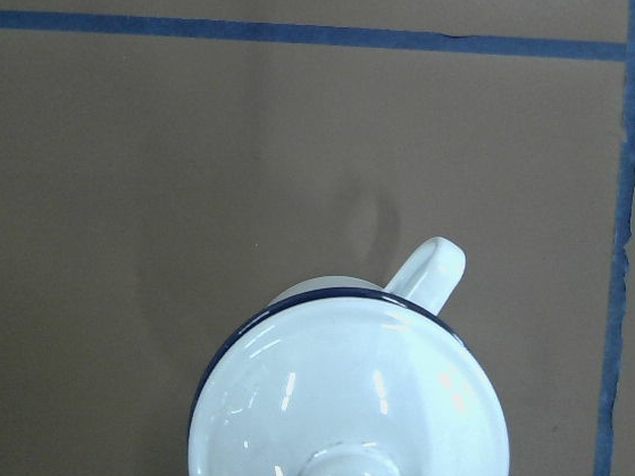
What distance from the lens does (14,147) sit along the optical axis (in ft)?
0.921

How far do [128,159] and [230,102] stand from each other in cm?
6.2

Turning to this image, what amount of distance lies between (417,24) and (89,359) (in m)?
0.250

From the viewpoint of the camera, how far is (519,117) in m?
0.279

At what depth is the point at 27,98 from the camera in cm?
28.0

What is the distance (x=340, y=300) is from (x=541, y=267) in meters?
0.155

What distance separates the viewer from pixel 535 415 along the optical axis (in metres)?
0.286

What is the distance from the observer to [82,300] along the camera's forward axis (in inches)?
11.18

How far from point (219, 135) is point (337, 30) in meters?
0.084

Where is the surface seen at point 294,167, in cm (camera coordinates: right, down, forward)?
(-1.2, -3.8, 28.1)

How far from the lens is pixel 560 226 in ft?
0.924

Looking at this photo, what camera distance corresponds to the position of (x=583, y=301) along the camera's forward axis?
28.4 cm

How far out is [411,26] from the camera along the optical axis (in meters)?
0.277

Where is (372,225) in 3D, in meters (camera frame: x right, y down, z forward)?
(0.029, -0.007, 0.282)

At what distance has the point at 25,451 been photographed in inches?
11.31

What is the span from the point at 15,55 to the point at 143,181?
0.096 m

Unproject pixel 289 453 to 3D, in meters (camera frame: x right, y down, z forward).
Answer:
(-0.009, 0.068, 0.168)

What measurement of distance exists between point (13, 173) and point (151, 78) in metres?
0.090
